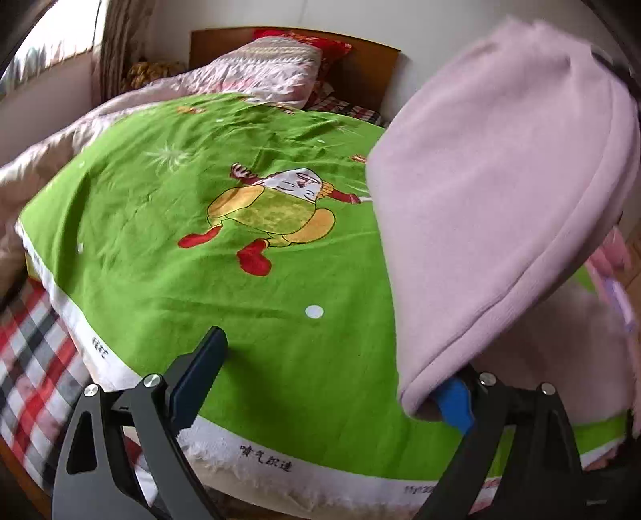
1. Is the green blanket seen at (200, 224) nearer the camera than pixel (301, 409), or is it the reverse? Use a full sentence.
Of pixel (301, 409) and the green blanket seen at (200, 224), the one nearer the lens is pixel (301, 409).
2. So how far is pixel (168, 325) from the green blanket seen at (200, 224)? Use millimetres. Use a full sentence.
A straight line from pixel (168, 325) to the green blanket seen at (200, 224) would be 75 millimeters long.
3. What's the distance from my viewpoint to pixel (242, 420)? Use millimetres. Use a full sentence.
Seen from the camera, pixel (242, 420) lies at a depth of 98 millimeters.
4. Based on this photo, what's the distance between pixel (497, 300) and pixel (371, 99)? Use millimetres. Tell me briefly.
From pixel (497, 300) to pixel (371, 99) it is 1579 millimeters.
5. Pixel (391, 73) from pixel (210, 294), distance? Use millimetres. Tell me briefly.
distance from pixel (391, 73) to pixel (210, 294) is roughly 1571 millimeters
